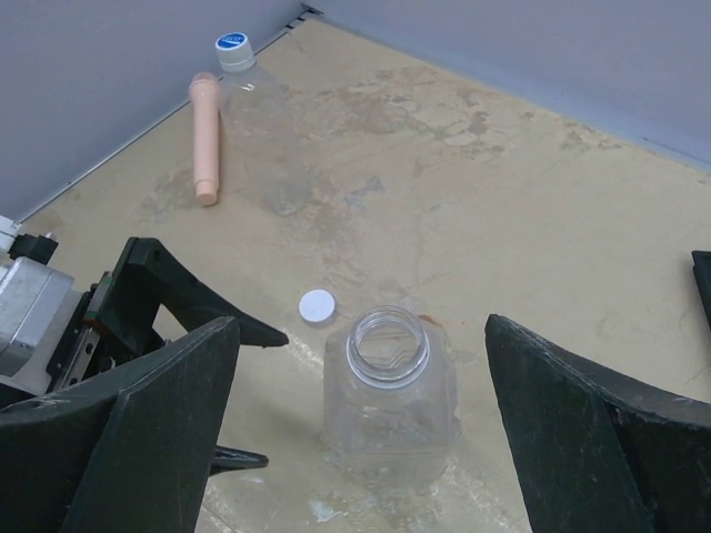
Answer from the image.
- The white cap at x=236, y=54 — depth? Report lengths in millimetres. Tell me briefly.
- Somewhere near 380 millimeters.
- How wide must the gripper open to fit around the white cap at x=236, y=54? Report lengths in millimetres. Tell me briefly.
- My estimate is 30 millimeters.
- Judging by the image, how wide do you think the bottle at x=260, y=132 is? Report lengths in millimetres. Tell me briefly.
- It measures about 66 millimeters.
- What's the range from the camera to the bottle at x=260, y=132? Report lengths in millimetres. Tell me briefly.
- The depth is 448 millimeters.
